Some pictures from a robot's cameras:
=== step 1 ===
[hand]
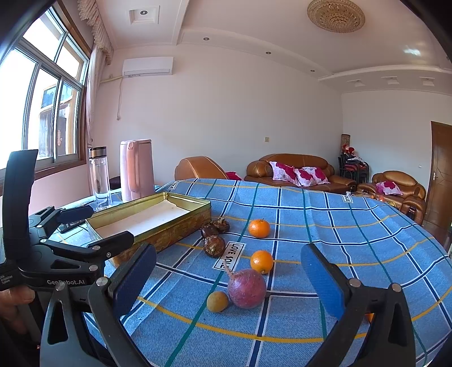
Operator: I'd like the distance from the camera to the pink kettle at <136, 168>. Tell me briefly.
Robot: 0.506 m or so.
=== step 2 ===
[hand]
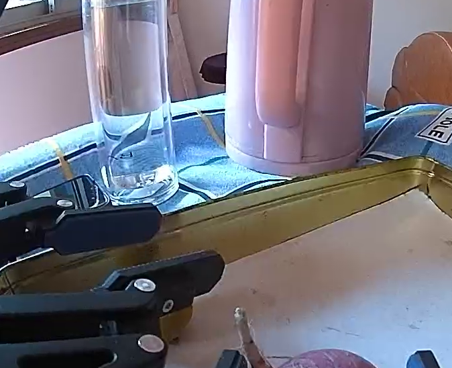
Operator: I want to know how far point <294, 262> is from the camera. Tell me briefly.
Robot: Roughly 0.234 m from the viewpoint.
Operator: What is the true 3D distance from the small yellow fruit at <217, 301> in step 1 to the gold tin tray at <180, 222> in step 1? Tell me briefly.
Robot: roughly 0.201 m
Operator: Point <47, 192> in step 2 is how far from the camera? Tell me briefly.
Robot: Depth: 0.337 m.
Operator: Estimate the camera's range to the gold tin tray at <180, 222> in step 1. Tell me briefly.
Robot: Roughly 0.348 m.
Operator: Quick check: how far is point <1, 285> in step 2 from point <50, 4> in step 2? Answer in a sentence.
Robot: It comes to 1.658 m.
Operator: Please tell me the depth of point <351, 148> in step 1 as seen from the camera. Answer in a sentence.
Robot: That's 3.313 m.
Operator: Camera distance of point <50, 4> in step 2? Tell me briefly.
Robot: Somewhere near 1.483 m.
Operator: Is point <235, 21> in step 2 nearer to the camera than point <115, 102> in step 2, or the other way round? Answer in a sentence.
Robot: It looks like point <115, 102> in step 2 is nearer.
